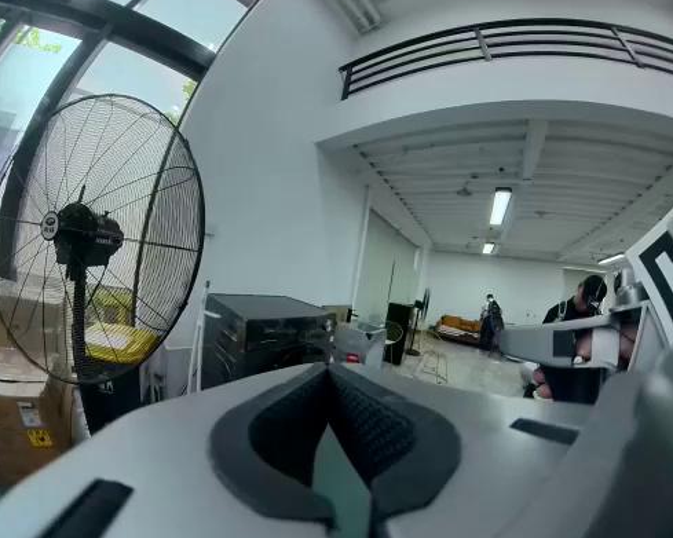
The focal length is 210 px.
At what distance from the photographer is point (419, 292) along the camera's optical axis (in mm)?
5951

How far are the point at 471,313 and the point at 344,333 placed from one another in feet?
16.154

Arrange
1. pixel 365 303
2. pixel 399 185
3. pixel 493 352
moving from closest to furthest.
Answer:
pixel 399 185 < pixel 365 303 < pixel 493 352

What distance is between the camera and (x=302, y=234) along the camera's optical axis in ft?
6.262

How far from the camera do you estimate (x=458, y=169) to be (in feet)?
7.155

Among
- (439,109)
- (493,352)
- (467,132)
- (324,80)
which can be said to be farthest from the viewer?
(493,352)

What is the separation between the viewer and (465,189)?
207.4 cm

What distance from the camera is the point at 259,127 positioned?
136.9cm

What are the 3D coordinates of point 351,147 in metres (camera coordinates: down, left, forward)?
(-1.437, -0.192, 2.240)

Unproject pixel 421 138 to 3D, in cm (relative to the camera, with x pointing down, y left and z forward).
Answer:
(-133.3, -88.9, 183.6)

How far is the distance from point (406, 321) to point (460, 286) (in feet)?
11.179

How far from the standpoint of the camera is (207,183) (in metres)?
1.151

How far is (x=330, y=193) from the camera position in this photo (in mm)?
2181

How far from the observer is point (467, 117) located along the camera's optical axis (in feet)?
3.861

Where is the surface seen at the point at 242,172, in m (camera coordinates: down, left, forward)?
(-0.709, 0.680, 1.342)

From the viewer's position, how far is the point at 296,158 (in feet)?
5.657

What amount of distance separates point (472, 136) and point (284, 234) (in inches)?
79.22

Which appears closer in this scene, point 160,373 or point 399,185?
point 160,373

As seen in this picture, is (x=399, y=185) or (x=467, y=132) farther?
(x=399, y=185)

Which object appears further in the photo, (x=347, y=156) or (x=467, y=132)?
(x=347, y=156)

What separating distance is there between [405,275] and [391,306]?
5.805 ft

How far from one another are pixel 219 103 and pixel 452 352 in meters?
5.642

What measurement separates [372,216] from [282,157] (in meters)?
2.011
